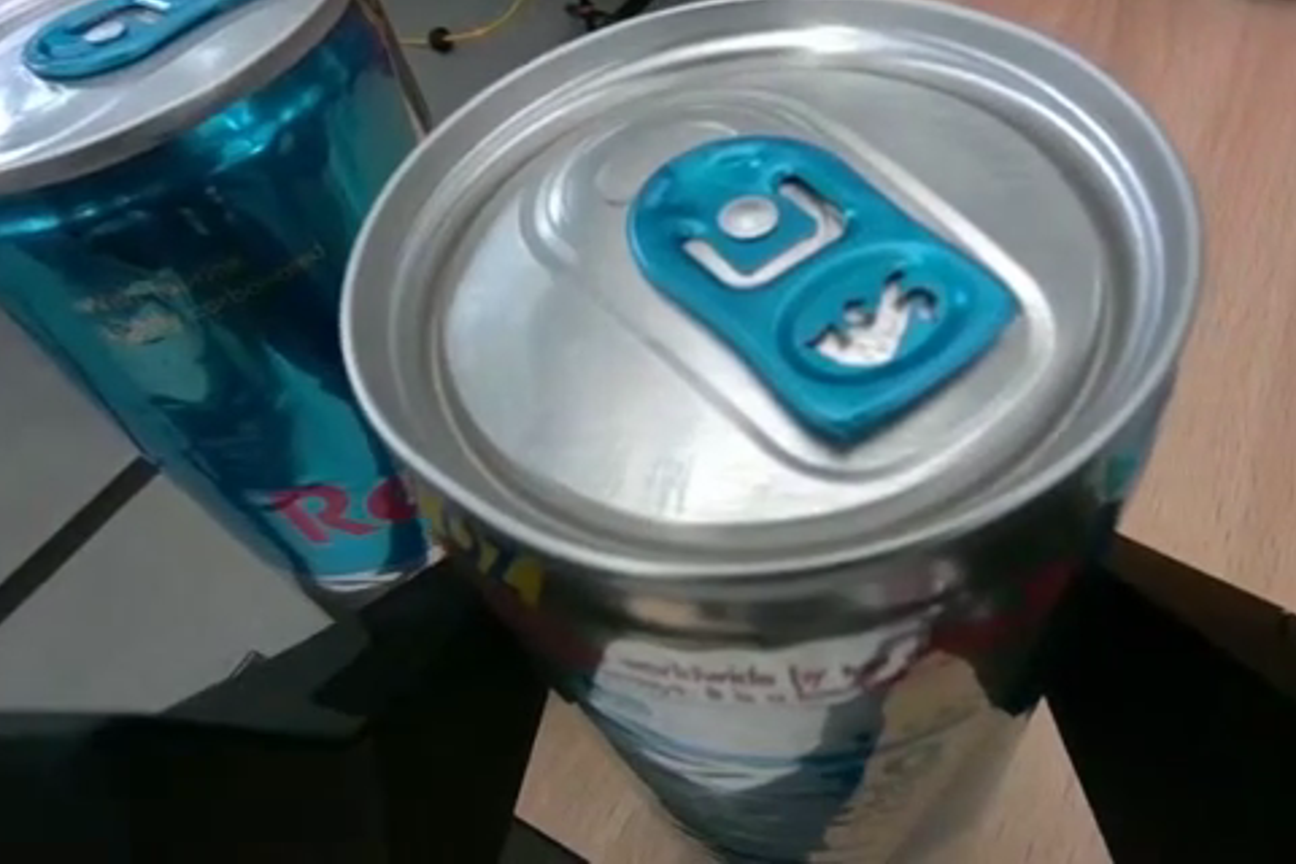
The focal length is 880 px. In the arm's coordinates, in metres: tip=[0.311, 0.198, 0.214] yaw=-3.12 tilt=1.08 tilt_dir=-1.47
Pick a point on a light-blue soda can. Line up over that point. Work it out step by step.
Light-blue soda can: pixel (770, 298)
Going straight down, the gripper lands at: (779, 539)
Error right in the image ≈ 0.003 m
Error up in the image ≈ -0.010 m, after correcting for the viewing angle (in raw pixels, the point is above the landing spot)
Image right, in the arm's axes = (cos(yaw), sin(yaw)) = (cos(-3.12), sin(-3.12)) = (-1.000, -0.022)
Image up, in the arm's axes = (-sin(yaw), cos(yaw)) = (0.022, -1.000)
Move = error right × image right + error up × image up = 0.003 × (-1.000, -0.022) + (-0.010) × (0.022, -1.000) = (-0.003, 0.010) m
Target = tip + move = (0.311, 0.198) + (-0.003, 0.010) = (0.308, 0.208) m
Length of the move = √((-0.003)² + 0.010²) = 0.010 m
Lined up already (within 0.02 m)? 0.010 < 0.02, so yes
